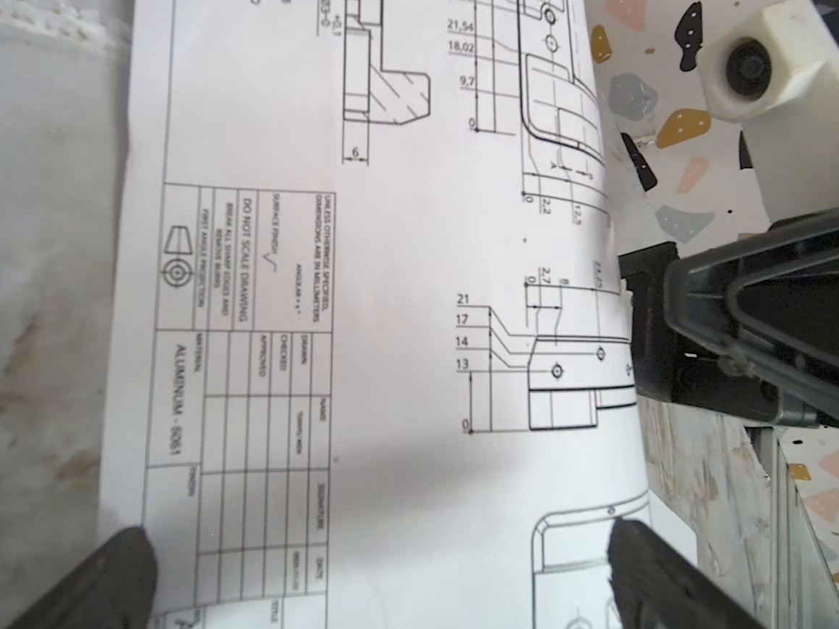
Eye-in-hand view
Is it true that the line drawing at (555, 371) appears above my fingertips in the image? Yes.
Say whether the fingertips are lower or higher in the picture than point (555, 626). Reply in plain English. The fingertips are higher in the picture.
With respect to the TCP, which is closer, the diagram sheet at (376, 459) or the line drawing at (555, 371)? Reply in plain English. The diagram sheet sits closer.
